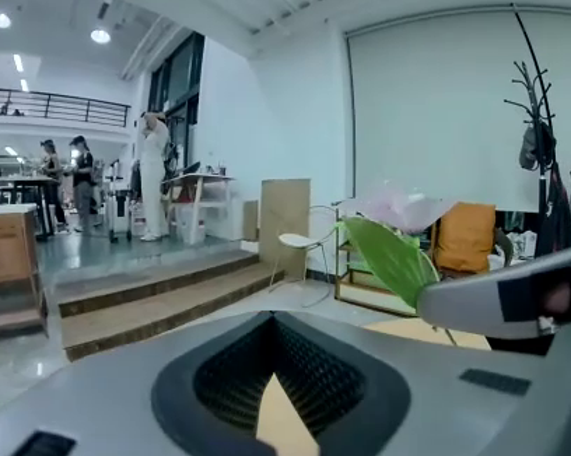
**Question:** How far is point 107,251 from me, looking through this camera?
**Answer:** 172cm

**Question:** Can you tell how far point 121,321 is from the camera?
**Answer:** 102cm

**Question:** closer to camera: point 224,133 or point 435,45?
**Answer:** Point 435,45

**Question:** Guess how far point 255,38 is from the lens.
**Answer:** 209cm

